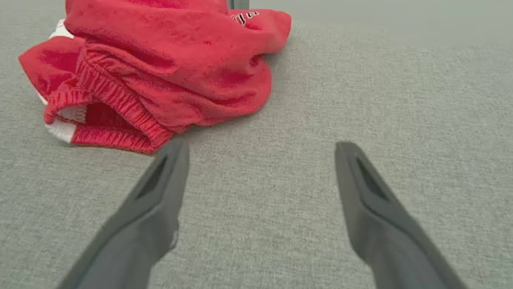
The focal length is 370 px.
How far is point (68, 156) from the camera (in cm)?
23.4
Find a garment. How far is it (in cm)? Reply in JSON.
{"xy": [147, 68], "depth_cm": 21.4}
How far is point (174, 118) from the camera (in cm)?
22.6
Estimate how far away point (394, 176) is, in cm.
22.0
